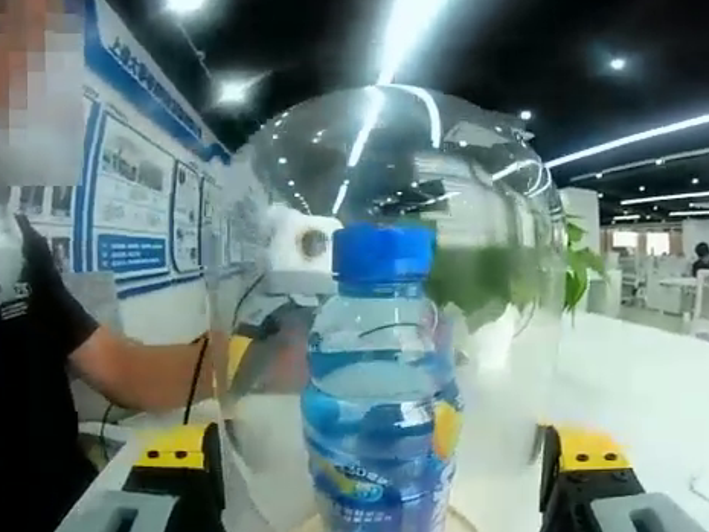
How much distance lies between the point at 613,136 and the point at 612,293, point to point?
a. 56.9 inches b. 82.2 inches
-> b. 82.2 inches
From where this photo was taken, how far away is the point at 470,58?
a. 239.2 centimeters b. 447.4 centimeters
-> a. 239.2 centimeters
